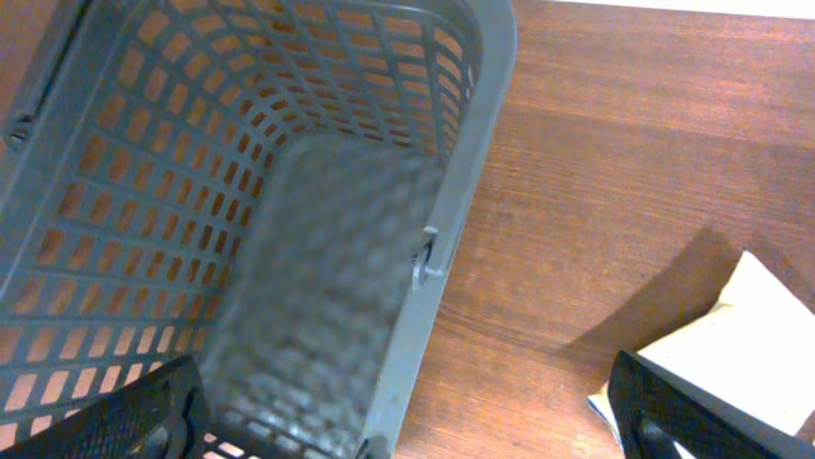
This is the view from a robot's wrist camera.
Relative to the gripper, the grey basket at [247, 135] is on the left.
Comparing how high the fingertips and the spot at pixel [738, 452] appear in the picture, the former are higher.
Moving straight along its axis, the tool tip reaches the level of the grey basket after 38.6 centimetres.
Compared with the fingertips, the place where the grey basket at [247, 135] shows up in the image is higher.
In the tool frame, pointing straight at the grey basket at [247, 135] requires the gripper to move down.
